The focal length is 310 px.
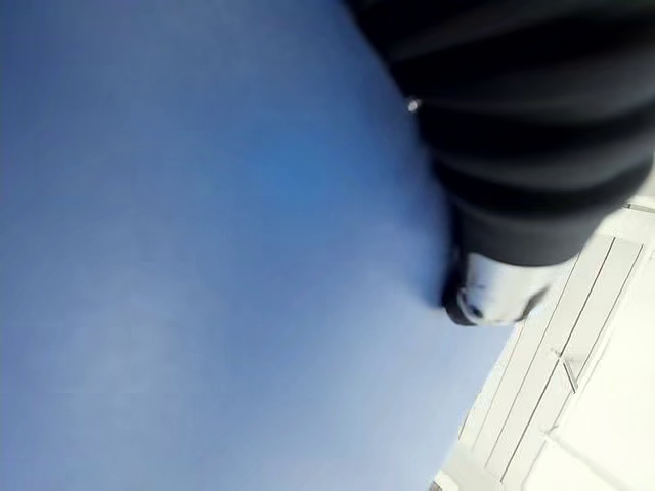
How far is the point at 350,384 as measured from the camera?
3.03 inches

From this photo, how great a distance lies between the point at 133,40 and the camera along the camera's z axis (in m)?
0.04

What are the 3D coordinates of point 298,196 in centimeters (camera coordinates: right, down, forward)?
(-0.7, -1.0, 5.5)

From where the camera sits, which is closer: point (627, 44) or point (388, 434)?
point (627, 44)

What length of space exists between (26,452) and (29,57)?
5.3 centimetres

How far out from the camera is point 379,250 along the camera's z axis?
0.222ft

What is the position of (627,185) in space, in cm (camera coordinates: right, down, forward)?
(4.4, -1.0, 4.6)

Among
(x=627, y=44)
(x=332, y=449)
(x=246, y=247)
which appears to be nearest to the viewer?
(x=627, y=44)

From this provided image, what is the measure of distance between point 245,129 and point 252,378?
1.76 inches

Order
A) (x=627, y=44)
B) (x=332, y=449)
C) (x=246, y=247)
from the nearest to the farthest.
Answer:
(x=627, y=44)
(x=246, y=247)
(x=332, y=449)

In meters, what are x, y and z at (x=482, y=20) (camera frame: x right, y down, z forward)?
(0.019, -0.029, 0.039)

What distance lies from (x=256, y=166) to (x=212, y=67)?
1.4cm

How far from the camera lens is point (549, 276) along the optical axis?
0.205 feet

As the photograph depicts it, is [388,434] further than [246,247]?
Yes

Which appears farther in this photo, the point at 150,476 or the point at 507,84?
the point at 150,476

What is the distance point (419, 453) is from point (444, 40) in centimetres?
12.1

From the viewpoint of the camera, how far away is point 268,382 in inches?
2.48

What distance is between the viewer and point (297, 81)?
1.86 inches

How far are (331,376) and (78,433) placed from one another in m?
0.05

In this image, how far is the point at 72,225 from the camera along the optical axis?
0.137 ft

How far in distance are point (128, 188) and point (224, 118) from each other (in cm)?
1.7

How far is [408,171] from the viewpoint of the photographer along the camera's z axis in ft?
0.21

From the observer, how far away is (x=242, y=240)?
0.05m
